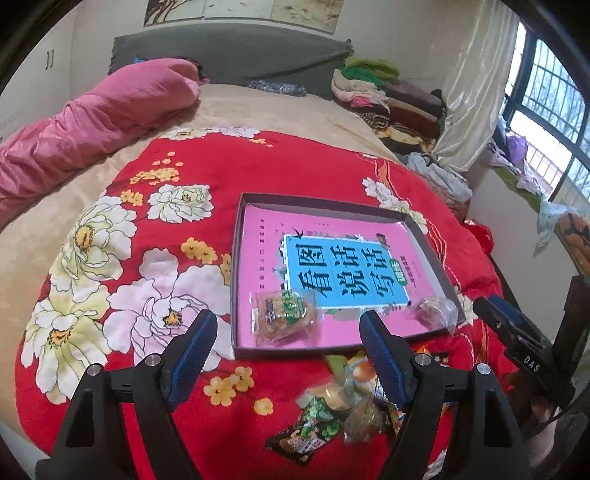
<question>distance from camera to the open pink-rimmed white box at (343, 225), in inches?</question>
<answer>Not visible</answer>
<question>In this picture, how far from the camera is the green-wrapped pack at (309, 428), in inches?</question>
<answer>5.7 inches</answer>
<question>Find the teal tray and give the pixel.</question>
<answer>Teal tray not found</answer>
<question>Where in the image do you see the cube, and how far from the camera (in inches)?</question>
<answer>Not in view</answer>
